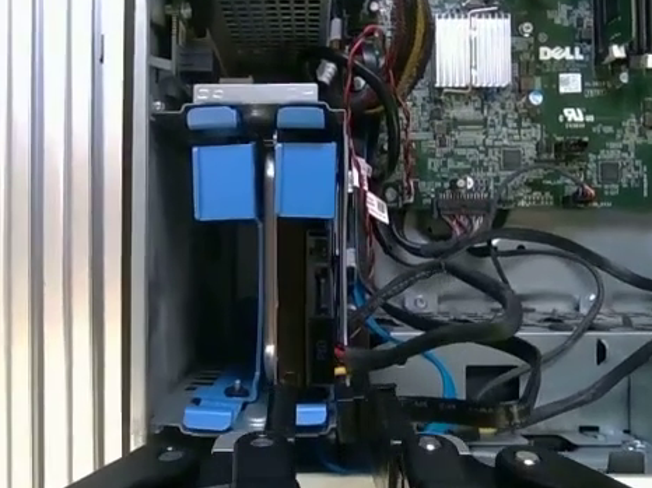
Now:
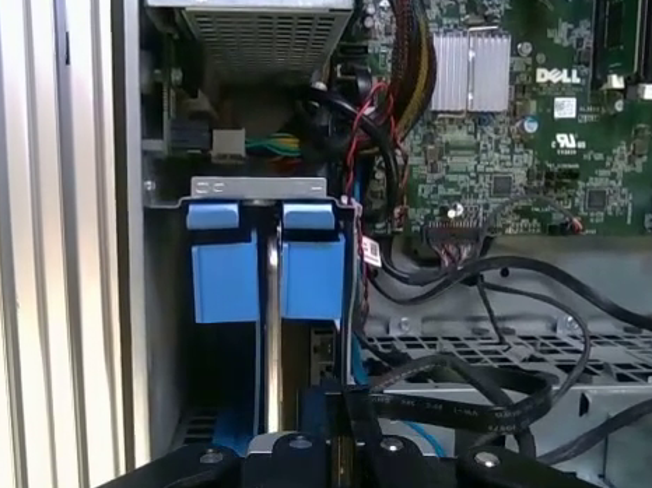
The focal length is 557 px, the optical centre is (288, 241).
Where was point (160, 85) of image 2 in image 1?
[170, 17]
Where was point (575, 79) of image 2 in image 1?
[578, 55]
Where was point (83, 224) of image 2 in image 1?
[109, 203]
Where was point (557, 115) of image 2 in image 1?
[563, 90]
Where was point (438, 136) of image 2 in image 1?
[445, 112]
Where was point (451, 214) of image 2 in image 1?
[461, 186]
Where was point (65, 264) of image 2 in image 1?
[90, 242]
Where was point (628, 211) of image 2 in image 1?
[644, 183]
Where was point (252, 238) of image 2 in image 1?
[250, 143]
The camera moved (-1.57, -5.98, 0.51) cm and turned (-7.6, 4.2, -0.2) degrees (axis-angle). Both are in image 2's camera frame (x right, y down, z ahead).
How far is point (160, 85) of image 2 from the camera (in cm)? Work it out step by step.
Same point in image 1: (170, 17)
Lens distortion: small
With the camera's turn undone = (170, 17) rotated by (7.6, -4.2, 0.2) degrees = (118, -80)
Shift in y = -80 − 85 = -165 px
Pixels from centre = -80 − 241 = -321 px
Depth = (focal length × move down − pixels from centre × move ahead) / shift = (557 × (-5.98) − (-321) × 0.51) / (-165) = (-3330.86 − (-163.71)) / (-165) = -3167.15 / (-165) = 19.2 cm
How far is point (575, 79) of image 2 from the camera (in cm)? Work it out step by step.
Same point in image 1: (578, 55)
Lens distortion: small
With the camera's turn undone = (578, 55) rotated by (7.6, -4.2, 0.2) degrees = (543, -22)
Shift in y = -22 − 79 = -101 px
Pixels from centre = -22 − 241 = -263 px
Depth = (focal length × move down − pixels from centre × move ahead) / shift = (557 × (-5.98) − (-263) × 0.51) / (-101) = (-3330.86 − (-134.13)) / (-101) = -3196.73 / (-101) = 31.7 cm
